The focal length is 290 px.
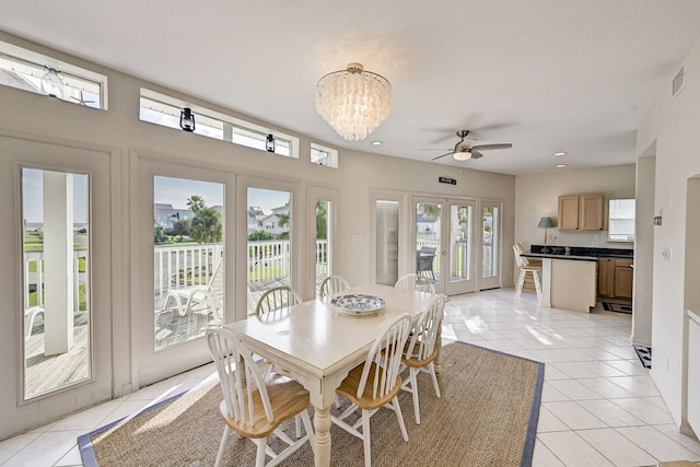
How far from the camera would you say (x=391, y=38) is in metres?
1.82

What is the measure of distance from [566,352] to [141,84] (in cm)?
500

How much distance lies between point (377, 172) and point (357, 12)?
3.23 meters

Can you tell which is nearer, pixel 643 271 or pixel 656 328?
pixel 656 328

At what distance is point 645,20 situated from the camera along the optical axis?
5.41ft

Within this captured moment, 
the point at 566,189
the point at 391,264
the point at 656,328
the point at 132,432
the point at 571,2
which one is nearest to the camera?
the point at 571,2

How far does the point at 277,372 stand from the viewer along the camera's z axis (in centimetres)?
197

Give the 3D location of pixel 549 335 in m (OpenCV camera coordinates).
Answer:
(2.62, 1.33, 3.80)

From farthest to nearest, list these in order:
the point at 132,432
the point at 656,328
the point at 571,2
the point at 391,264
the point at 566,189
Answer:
the point at 566,189, the point at 391,264, the point at 656,328, the point at 132,432, the point at 571,2

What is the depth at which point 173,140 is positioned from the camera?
2.62 m

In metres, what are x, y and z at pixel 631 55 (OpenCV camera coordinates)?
(1.94, -1.23, 1.99)

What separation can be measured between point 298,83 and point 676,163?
2974 millimetres

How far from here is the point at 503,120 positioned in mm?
3260

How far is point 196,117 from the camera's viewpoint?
2887 millimetres

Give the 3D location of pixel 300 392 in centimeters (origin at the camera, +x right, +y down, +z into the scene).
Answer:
(-30, 95, 174)

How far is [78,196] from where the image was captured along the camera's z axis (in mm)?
2168

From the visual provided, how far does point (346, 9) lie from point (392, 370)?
2087mm

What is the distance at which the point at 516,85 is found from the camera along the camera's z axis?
2449 mm

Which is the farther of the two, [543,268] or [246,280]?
[543,268]

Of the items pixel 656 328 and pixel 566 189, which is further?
pixel 566 189

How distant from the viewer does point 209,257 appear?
9.70 ft

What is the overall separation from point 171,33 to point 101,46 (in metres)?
0.60

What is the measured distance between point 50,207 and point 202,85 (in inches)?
57.6
